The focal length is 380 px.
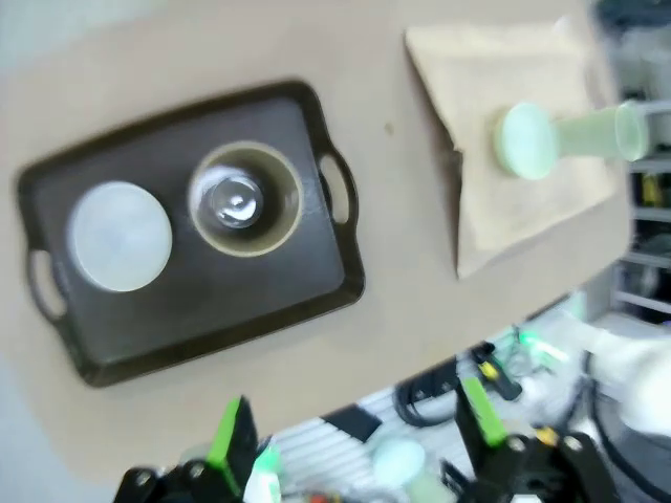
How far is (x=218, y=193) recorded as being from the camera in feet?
1.358

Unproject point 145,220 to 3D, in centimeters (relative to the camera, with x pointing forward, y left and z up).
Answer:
(38.0, 20.1, 4.2)

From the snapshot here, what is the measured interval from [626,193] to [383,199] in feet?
2.097

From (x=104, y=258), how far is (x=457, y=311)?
533 millimetres

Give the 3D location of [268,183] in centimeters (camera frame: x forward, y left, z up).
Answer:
(42.4, 6.9, 8.6)

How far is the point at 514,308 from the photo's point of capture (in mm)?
658

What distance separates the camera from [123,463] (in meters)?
0.425

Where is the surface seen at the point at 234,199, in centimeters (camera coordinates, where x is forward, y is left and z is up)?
(42.2, 10.9, 6.8)

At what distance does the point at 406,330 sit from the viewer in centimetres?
57.7

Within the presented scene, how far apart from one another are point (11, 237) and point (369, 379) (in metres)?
0.534

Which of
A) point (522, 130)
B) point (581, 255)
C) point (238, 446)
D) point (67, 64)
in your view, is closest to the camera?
point (238, 446)

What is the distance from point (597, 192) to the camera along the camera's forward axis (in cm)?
59.5

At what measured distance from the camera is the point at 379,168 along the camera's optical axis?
1.675 ft

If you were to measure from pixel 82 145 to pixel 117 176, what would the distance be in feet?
0.195

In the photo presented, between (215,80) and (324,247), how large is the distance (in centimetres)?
25.4

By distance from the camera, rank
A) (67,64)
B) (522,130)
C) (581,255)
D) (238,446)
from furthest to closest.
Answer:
(581,255), (522,130), (67,64), (238,446)

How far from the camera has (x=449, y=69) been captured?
1.599 ft

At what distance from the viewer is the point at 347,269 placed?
1.651 ft

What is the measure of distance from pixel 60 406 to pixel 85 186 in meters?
0.284

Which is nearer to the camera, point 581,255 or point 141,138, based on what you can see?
point 141,138

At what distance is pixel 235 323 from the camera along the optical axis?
45.9 cm

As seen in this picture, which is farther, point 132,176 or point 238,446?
point 132,176

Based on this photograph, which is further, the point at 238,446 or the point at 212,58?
the point at 212,58
